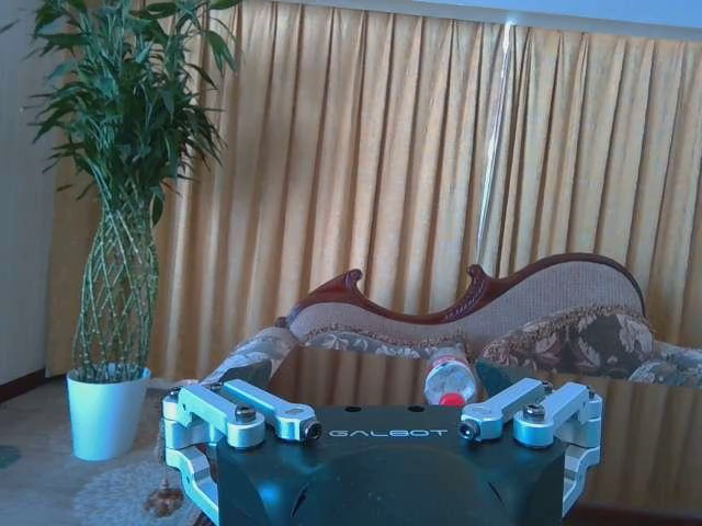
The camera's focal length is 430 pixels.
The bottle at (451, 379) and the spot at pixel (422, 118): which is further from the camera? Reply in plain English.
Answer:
The spot at pixel (422, 118) sits farther back.
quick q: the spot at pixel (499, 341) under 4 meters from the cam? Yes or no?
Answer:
yes
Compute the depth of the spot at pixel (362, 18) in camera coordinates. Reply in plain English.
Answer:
Looks like 2.47 meters.
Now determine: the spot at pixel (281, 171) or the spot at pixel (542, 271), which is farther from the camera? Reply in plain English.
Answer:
I think the spot at pixel (281, 171).
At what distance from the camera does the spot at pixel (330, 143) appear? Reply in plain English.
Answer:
I'd say 2.52 meters.
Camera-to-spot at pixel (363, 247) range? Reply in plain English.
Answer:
2.54 meters.
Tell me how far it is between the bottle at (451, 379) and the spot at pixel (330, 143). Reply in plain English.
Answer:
That's roughly 2.15 meters.
